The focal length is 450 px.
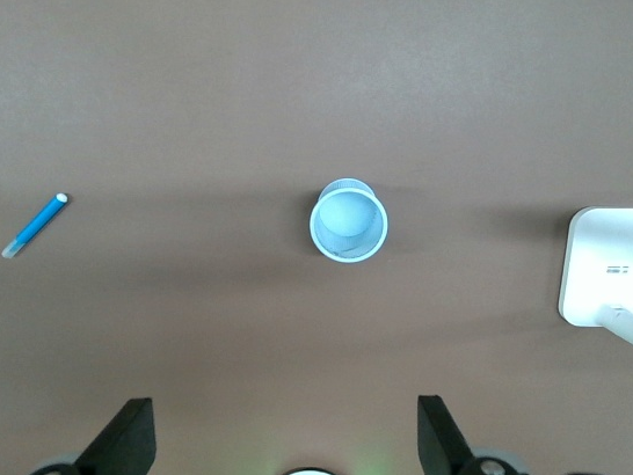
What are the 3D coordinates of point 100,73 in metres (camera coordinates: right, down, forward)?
(-0.284, -0.215, 0.585)

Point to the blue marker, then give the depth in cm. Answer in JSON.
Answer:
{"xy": [35, 226], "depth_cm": 62.8}

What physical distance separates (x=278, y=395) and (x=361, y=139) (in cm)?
40.4

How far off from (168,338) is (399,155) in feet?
1.42

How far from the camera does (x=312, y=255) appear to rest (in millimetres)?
634

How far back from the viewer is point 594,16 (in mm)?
543

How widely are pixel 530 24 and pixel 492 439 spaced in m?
0.60

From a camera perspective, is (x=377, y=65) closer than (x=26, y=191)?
Yes

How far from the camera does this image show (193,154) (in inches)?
23.89

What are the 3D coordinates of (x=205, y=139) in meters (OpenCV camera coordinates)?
(-0.148, -0.131, 0.601)

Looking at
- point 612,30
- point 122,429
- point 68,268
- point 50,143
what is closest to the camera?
point 122,429

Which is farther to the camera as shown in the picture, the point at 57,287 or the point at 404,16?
the point at 57,287

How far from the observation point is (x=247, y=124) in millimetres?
594

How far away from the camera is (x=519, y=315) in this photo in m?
0.64

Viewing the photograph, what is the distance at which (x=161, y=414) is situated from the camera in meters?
0.71

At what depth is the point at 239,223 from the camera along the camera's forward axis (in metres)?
0.63

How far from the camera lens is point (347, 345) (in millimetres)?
666

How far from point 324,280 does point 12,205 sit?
1.501ft

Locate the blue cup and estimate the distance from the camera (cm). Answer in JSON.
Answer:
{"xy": [349, 219], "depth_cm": 61.0}
